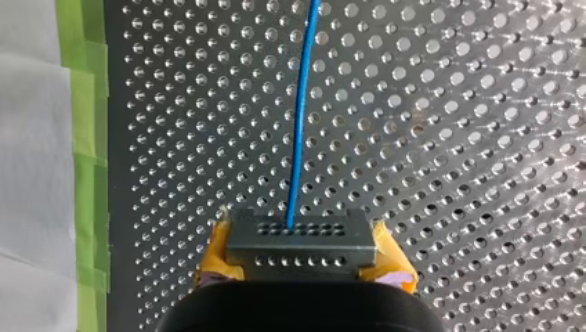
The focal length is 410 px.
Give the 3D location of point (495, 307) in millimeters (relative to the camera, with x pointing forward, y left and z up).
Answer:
(337, -162, -105)

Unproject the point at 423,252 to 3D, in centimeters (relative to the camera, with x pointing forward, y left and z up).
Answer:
(34.4, -10.6, -6.2)

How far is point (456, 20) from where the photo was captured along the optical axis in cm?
28.5

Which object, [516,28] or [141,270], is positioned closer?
[516,28]

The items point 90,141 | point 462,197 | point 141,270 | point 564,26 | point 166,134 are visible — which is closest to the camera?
point 564,26

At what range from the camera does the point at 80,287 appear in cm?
46.7

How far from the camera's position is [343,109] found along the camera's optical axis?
32.4 cm

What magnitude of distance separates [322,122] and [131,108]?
0.583ft

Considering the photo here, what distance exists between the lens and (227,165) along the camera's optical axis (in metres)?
0.37

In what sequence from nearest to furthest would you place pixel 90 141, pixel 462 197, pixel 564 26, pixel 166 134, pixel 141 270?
pixel 564 26
pixel 462 197
pixel 166 134
pixel 90 141
pixel 141 270

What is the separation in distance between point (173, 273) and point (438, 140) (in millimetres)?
285

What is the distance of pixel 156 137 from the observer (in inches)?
14.97

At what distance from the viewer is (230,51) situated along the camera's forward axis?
33.7cm

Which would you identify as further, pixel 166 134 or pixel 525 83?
pixel 166 134

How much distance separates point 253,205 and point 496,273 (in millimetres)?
207

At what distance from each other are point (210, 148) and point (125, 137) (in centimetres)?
8.8

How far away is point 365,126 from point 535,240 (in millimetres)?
152

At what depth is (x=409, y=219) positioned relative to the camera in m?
0.34

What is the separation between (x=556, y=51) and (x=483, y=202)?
11.3 centimetres

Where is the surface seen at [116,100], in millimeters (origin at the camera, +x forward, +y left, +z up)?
(381, 162, 71)

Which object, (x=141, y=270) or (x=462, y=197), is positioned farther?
(x=141, y=270)

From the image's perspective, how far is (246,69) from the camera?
1.106ft

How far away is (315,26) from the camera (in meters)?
0.31
